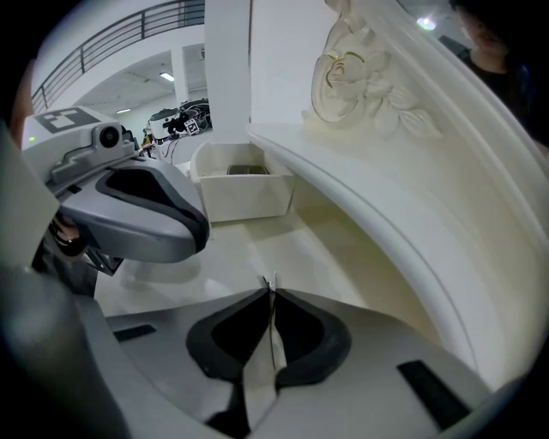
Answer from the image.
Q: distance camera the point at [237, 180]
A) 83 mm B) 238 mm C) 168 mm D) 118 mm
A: D
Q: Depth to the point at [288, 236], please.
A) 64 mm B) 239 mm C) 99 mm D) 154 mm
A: D
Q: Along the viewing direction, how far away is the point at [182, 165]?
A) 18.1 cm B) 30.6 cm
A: B
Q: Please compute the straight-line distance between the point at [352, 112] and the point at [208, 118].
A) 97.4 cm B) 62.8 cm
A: A
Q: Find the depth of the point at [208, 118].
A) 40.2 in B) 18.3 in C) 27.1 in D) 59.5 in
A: C
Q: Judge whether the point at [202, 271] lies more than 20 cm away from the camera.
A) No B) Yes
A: A
